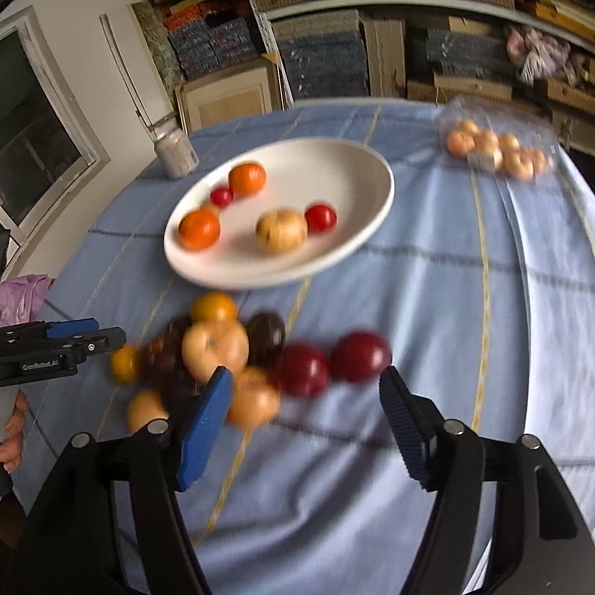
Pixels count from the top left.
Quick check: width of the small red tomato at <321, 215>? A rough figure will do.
3 centimetres
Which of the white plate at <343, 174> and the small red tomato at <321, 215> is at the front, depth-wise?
The small red tomato
